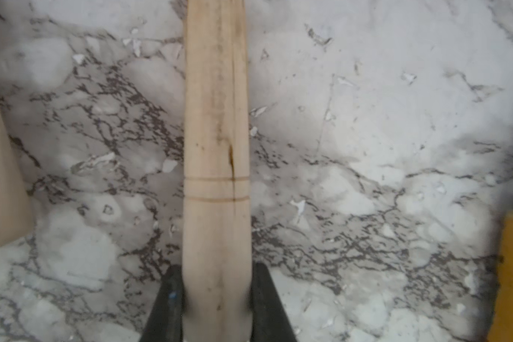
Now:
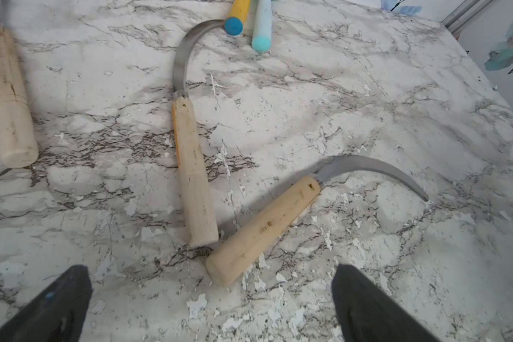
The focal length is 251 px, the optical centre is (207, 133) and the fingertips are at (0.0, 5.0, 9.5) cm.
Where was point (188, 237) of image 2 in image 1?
out of view
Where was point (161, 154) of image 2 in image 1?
[451, 306]
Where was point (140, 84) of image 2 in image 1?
[458, 125]
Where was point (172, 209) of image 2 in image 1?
out of view
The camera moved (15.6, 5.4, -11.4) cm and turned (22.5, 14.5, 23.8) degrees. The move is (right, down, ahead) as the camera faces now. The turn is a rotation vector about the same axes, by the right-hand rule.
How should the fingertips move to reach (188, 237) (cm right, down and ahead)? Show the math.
Match in image 1: out of view, so can't triangulate
Depth: about 18.8 cm
Right of the camera: about -1.4 cm
Down from the camera: about 7.3 cm
From the fingertips = (right, down, depth) - fingertips = (-1.4, 7.3, 18.8) - (0.0, 5.0, 9.5) = (-1.4, 2.3, 9.3) cm
If I closed now, would that point be between the fingertips? no
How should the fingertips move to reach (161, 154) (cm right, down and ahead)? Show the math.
Match in image 1: (451, 306)
Lens distortion: small
Without the rotation = (451, 306) rotated by (-22.5, -14.5, -23.8) degrees = (463, 303)
Disparity in x = 463 - 161 = 302 px
Pixels from centre = 463 - 207 = 256 px
Depth = (focal length * move right - pixels from centre * move ahead) / disparity = (251 * 15.6 - 256 * (-11.4)) / 302 = (3915.6 - (-2918.4)) / 302 = 6834 / 302 = 22.6 cm
Right of the camera = (x - centre x) * depth / focal length = (161 - 207) * 22.6 / 251 = -4.1 cm
Down from the camera = (y - centre y) * depth / focal length = (154 - 133) * 22.6 / 251 = 1.9 cm
From the fingertips = (right, down, depth) - fingertips = (-4.1, 1.9, 22.6) - (0.0, 5.0, 9.5) = (-4.1, -3.1, 13.1) cm
If I closed now, would that point be between the fingertips? no
